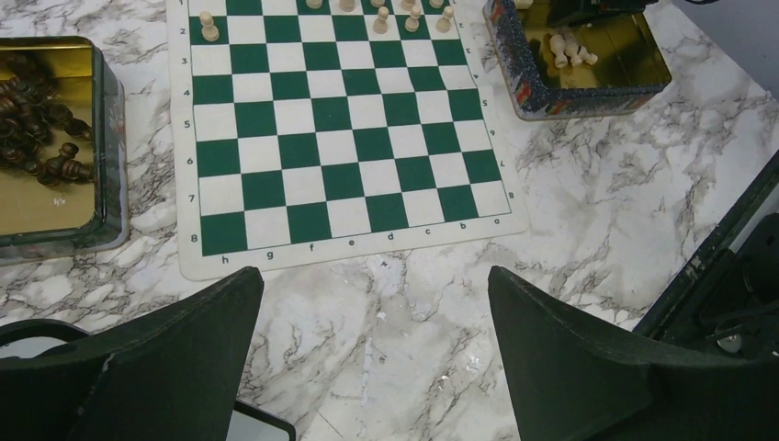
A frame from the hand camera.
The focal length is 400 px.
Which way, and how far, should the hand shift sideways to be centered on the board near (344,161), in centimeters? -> About 3.8cm to the left.
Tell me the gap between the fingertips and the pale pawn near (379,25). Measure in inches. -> Looks like 15.0in.
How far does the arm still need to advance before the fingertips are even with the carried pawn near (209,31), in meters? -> Estimated 0.328m.
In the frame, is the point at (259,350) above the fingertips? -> No.
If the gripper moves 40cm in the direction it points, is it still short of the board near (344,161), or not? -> no
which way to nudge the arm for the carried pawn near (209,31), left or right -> My answer: left.
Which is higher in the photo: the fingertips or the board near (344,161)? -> The board near (344,161) is higher in the photo.
